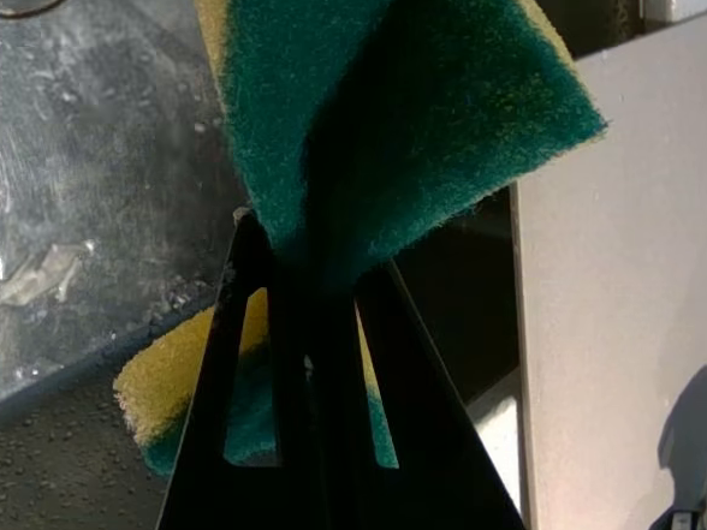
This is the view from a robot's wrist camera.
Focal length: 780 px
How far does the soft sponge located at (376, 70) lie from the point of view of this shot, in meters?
Around 0.098 m
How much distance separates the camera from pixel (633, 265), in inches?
Around 17.3 in
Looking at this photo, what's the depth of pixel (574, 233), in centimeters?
Around 39.1 cm
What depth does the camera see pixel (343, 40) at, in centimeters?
Around 9.6 cm
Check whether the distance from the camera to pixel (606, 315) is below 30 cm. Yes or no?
No
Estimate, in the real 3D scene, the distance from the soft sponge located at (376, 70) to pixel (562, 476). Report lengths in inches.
Around 14.6 in
